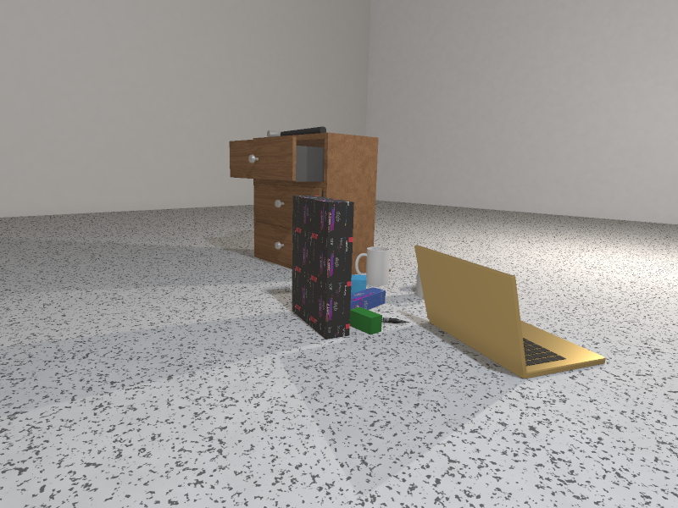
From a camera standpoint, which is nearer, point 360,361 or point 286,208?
point 360,361

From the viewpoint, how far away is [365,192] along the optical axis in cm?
146.1

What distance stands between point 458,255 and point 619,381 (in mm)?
1161

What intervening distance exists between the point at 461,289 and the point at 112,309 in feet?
2.740

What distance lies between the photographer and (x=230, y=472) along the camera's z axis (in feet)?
1.659

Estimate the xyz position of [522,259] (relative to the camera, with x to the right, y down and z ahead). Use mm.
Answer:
(790, 24, 1846)

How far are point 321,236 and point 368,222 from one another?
0.616 meters

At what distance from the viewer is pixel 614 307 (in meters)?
1.195

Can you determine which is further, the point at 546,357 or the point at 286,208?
the point at 286,208

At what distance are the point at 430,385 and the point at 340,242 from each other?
330mm

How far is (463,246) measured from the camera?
212.6cm

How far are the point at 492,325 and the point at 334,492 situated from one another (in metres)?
0.448

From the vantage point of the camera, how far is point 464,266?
2.692ft

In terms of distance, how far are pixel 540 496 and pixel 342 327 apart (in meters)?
0.506

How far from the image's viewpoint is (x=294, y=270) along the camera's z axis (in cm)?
105.4

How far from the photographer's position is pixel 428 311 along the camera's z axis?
1.021m

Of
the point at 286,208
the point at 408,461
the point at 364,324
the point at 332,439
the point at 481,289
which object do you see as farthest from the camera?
the point at 286,208

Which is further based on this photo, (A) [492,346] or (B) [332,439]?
(A) [492,346]

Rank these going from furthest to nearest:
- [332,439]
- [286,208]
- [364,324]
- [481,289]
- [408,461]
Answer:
[286,208] → [364,324] → [481,289] → [332,439] → [408,461]

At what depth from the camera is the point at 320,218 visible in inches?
35.21

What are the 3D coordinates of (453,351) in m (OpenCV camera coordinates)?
(0.233, 0.198, 0.868)

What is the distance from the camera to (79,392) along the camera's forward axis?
0.674 metres

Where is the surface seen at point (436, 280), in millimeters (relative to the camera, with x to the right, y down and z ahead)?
(213, 58, 939)
